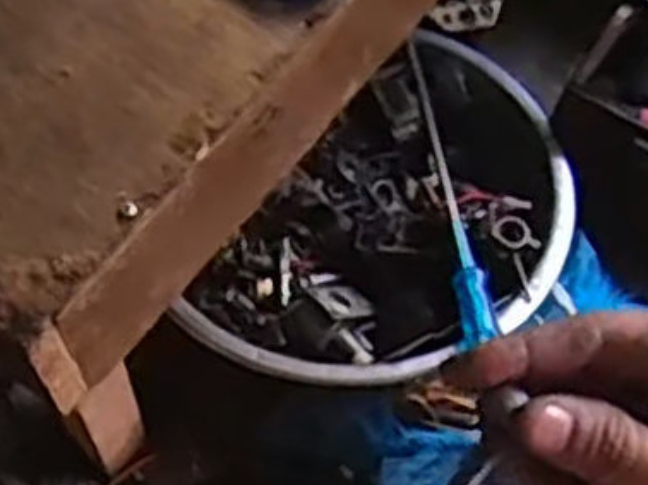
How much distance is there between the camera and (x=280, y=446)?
73.8 centimetres

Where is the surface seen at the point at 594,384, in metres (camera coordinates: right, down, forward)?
(0.075, 0.040, 0.325)

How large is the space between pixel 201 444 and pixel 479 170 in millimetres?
272

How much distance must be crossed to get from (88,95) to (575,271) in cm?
39.3

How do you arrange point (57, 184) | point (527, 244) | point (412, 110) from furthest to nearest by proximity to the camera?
1. point (412, 110)
2. point (527, 244)
3. point (57, 184)

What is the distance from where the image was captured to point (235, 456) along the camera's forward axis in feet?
2.475

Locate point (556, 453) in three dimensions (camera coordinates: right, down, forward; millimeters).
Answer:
(62, 58, 314)

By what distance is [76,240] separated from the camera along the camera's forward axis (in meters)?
0.484

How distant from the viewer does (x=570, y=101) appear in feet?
2.607

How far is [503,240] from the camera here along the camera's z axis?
74.4cm

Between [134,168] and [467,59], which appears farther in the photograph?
[467,59]

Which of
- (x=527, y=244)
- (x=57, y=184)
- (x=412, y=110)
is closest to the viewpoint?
(x=57, y=184)

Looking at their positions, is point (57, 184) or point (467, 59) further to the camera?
point (467, 59)

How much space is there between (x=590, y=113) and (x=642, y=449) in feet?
1.675

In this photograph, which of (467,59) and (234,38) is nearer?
(234,38)

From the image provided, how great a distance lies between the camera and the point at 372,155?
82.6cm

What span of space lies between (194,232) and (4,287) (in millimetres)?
110

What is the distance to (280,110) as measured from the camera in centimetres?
56.2

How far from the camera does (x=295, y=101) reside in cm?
57.1

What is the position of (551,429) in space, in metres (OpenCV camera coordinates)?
(0.061, 0.051, 0.314)

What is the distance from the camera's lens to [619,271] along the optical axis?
81.1 centimetres

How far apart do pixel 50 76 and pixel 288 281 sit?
29.4cm

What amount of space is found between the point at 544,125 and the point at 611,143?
48mm
